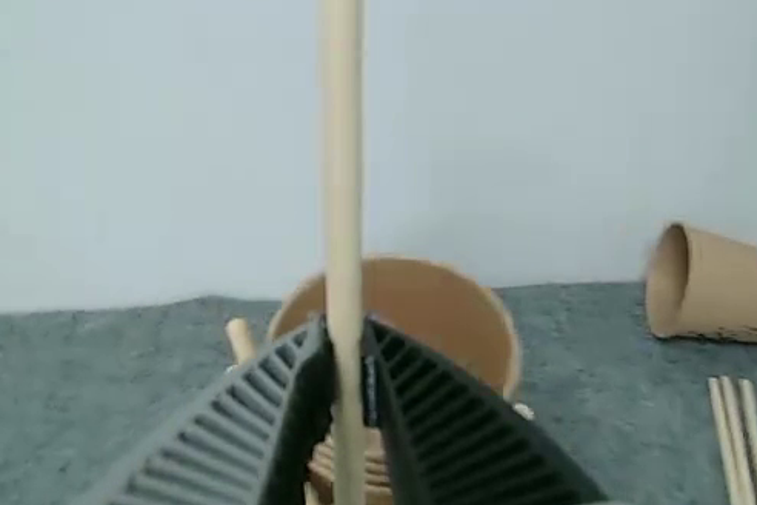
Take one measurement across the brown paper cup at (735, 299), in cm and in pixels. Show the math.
True size ≈ 5.4 cm
Endpoints: (733, 339), (740, 244)
Size in pixels = √((740 − 733)² + (339 − 244)²) = 95 px
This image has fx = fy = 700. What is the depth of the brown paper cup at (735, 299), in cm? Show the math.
Depth = focal length × true size / size in pixels = 700 × 5.4 / 95 = 39.8 cm
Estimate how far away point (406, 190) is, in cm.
44.3
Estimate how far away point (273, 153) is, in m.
0.418
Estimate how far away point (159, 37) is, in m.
0.377
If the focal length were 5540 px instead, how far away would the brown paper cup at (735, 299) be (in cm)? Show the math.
Depth = focal length × true size / size in pixels = 5540 × 5.4 / 95 = 314.9 cm
